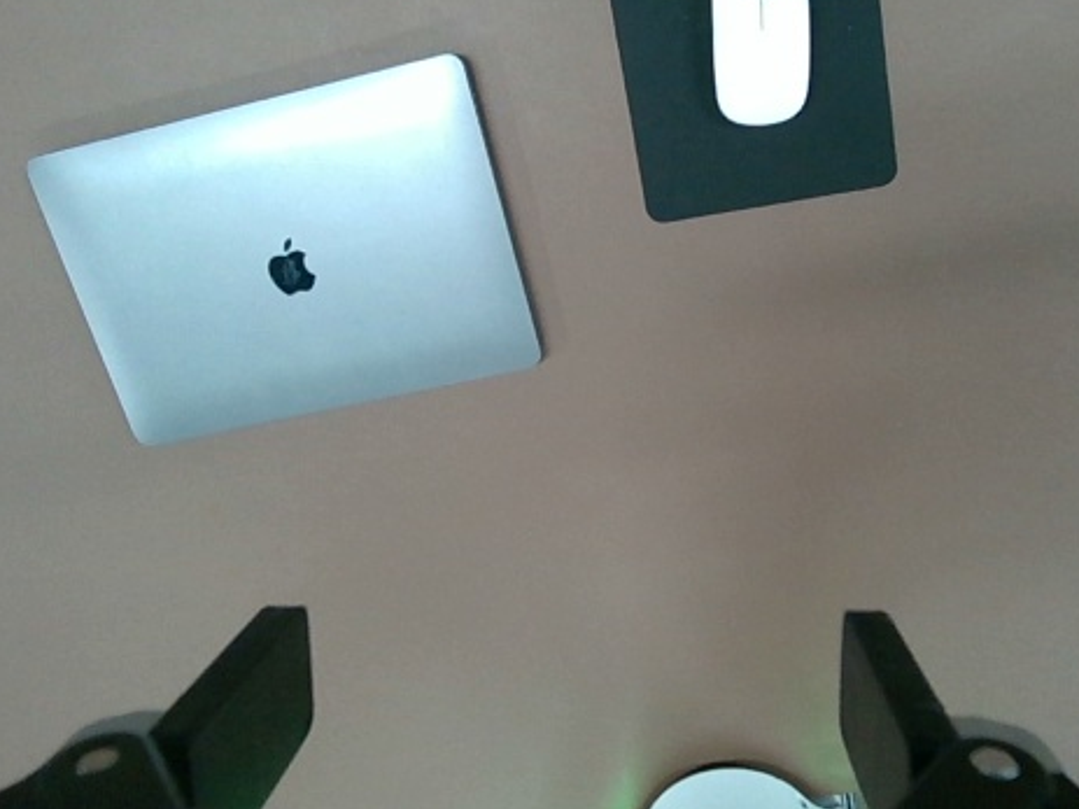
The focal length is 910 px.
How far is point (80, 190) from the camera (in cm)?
60.1
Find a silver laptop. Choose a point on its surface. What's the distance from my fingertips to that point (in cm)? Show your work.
Where the fingertips would meet: pixel (575, 657), depth ~ 16.4 cm
Silver laptop: pixel (301, 252), depth ~ 60.5 cm
Forward = object depth - fingertip depth = 60.5 - 16.4 = 44.1 cm
Right of the fingertips ~ -21.1 cm
Down from the fingertips ~ -10.4 cm
Straight-line distance = sqrt(forward**2 + right**2 + down**2) = sqrt(44.1**2 + (-21.1)**2 + (-10.4)**2) = 50.0 cm
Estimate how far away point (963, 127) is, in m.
0.579
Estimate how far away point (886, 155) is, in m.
0.585
